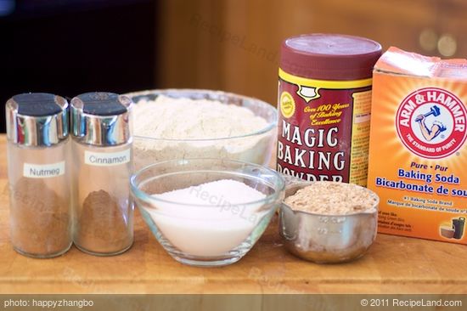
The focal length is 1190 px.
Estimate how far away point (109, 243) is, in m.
0.831
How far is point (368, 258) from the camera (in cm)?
84.2
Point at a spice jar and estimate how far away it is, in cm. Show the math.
Location: (38, 174)
Edge pixels: (36, 93), (43, 257)
Apparent span = sqrt((43 - 36)**2 + (257 - 93)**2) = 164 px
True span ~ 11.1 cm
Distance from the camera = focal length * true span / apparent span = 1190 * 11.1 / 164 = 80.5 cm
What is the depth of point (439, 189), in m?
0.858
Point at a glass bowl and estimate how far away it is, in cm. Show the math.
Location: (210, 208)
Edge pixels: (136, 205), (277, 208)
Apparent span = sqrt((277 - 136)**2 + (208 - 205)**2) = 141 px
True span ~ 9.6 cm
Distance from the camera = focal length * true span / apparent span = 1190 * 9.6 / 141 = 81.0 cm
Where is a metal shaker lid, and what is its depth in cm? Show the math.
Location: (36, 119)
Edge pixels: (7, 119), (67, 120)
Apparent span = sqrt((67 - 7)**2 + (120 - 119)**2) = 60 px
True span ~ 4.0 cm
Distance from the camera = focal length * true span / apparent span = 1190 * 4.0 / 60 = 79.3 cm
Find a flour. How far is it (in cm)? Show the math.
Location: (196, 131)
Edge pixels: (135, 127), (274, 136)
Apparent span = sqrt((274 - 135)**2 + (136 - 127)**2) = 139 px
True span ~ 10.7 cm
Distance from the camera = focal length * true span / apparent span = 1190 * 10.7 / 139 = 91.6 cm
